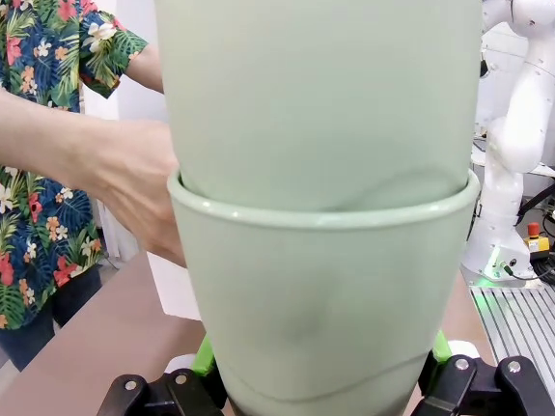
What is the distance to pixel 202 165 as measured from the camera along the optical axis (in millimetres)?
68

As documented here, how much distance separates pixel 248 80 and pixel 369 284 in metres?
0.044

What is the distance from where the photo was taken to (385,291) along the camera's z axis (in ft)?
0.219

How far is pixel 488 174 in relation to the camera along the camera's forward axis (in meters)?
0.757

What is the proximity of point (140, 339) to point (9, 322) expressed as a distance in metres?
0.341

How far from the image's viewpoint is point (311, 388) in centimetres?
7.8

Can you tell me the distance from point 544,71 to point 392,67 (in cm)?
83.7

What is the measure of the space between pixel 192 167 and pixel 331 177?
29 mm

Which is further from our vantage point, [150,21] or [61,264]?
[150,21]

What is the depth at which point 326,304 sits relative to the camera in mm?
67

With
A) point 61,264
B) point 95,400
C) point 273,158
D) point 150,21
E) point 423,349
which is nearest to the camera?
point 273,158

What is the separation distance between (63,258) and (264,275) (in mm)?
700

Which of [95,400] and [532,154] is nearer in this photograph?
[95,400]

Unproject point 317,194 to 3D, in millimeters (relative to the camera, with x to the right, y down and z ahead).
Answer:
(7, -2, 62)

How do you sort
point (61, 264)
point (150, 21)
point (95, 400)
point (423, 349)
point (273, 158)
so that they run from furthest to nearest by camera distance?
point (150, 21) > point (61, 264) > point (95, 400) > point (423, 349) > point (273, 158)

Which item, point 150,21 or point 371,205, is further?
point 150,21

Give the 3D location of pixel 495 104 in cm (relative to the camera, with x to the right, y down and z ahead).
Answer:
(223.6, -107.5, 301.2)

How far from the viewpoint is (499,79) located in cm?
294.2

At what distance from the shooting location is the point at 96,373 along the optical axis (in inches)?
14.12

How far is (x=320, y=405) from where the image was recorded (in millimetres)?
81

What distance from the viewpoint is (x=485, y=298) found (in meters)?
0.714

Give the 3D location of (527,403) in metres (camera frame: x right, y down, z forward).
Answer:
(0.064, 0.050, 0.063)

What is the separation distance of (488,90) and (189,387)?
3.842m
